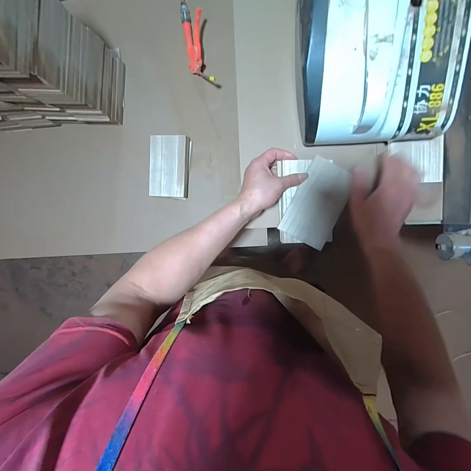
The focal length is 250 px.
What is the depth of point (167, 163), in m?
0.65
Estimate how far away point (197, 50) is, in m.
0.60
